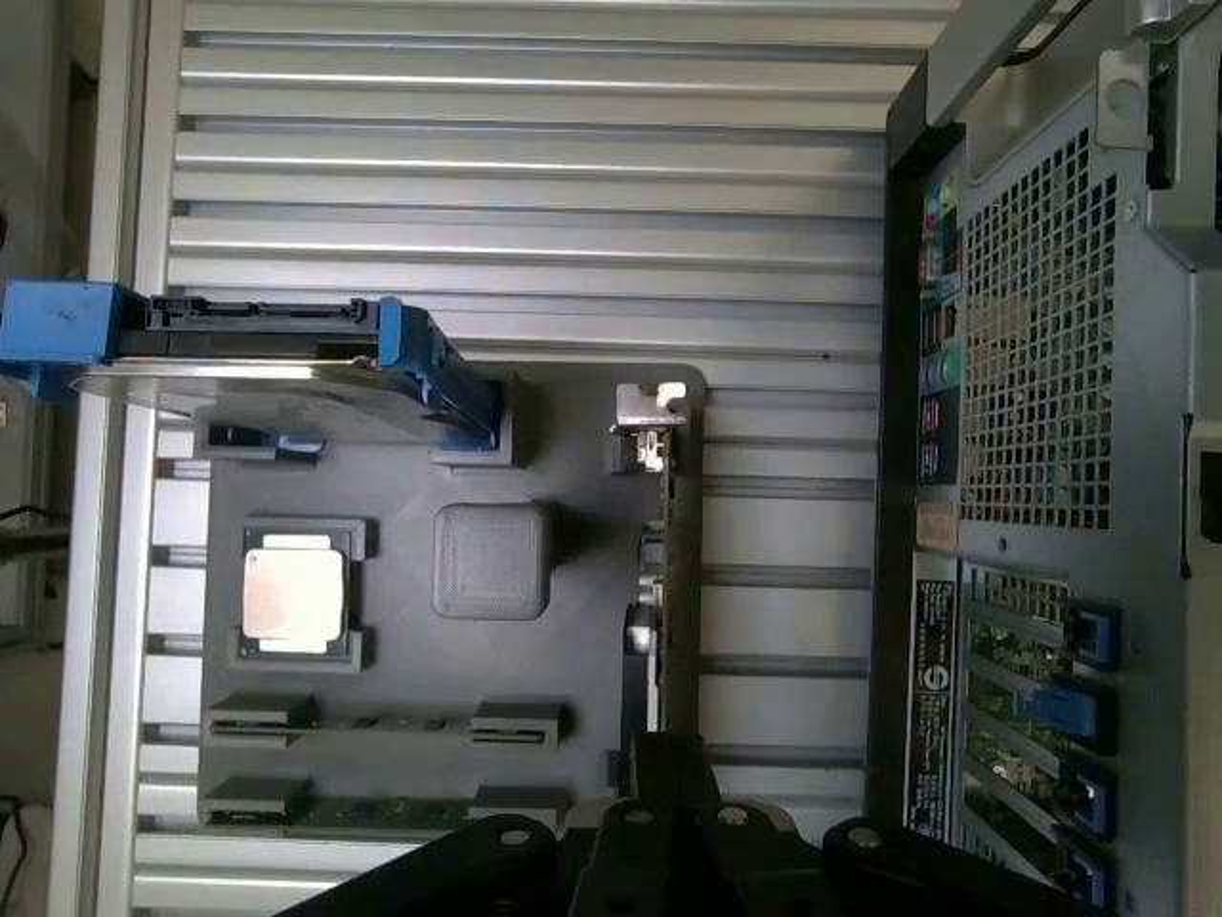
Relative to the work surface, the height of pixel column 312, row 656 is 0.018 m.
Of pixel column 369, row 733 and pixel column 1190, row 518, pixel column 369, row 733 is lower.
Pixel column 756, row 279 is 0.000 m above the work surface.
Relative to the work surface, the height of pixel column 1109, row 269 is 0.143 m.
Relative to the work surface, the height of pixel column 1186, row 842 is 0.172 m.
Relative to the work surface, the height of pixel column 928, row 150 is 0.042 m.
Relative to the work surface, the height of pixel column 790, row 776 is 0.000 m.
